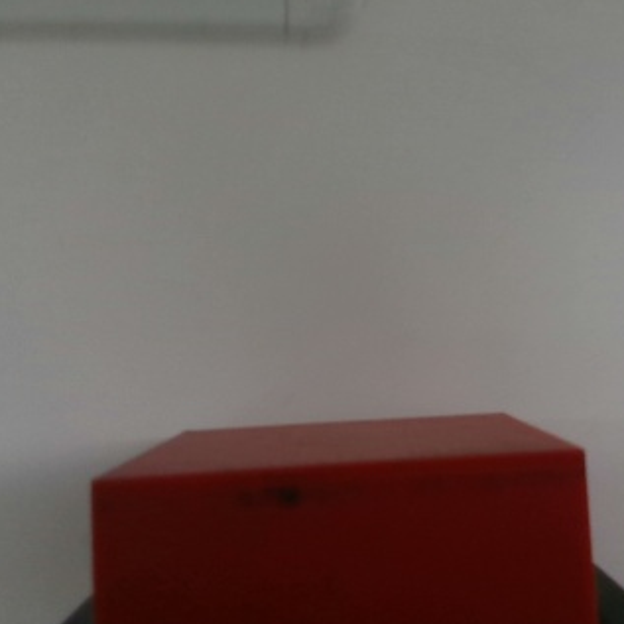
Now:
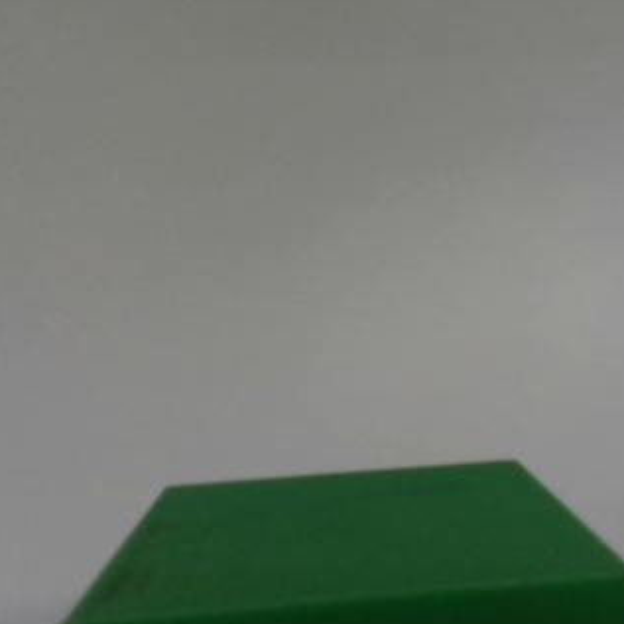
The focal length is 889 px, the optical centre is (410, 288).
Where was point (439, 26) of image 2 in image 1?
[497, 221]
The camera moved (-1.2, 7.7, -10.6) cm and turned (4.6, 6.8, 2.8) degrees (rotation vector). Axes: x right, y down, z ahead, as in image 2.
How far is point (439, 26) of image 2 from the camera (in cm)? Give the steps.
Match in image 1: (497, 221)
Lens distortion: small
Without the rotation = (497, 221) rotated by (-4.6, -6.8, -2.8) degrees = (389, 291)
Shift in y = 291 - 26 = 265 px
Pixels from centre = 291 - 288 = 3 px
Depth = (focal length * move down - pixels from centre * move ahead) / shift = (889 * 7.7 - 3 * (-10.6)) / 265 = (6845.3 - (-31.8)) / 265 = 6877.1 / 265 = 26.0 cm
